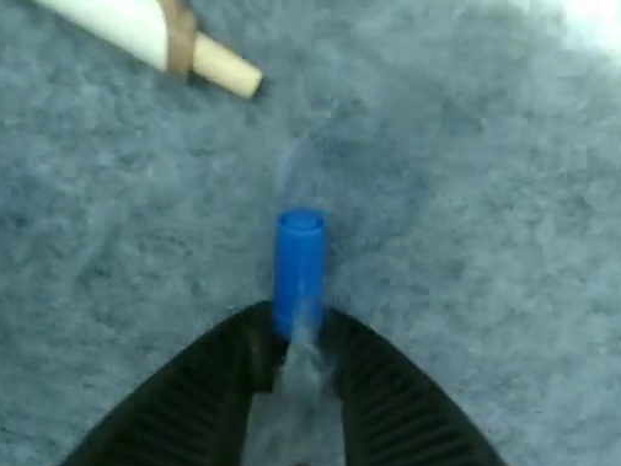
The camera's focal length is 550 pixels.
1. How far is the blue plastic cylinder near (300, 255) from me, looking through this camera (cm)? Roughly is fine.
That's 11cm.
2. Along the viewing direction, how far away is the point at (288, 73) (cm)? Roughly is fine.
Maybe 9cm.
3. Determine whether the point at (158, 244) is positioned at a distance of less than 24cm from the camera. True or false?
true
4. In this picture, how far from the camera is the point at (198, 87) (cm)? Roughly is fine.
Looks like 10cm.
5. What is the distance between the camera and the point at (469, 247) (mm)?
About 114mm from the camera.
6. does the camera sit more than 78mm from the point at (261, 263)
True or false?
true
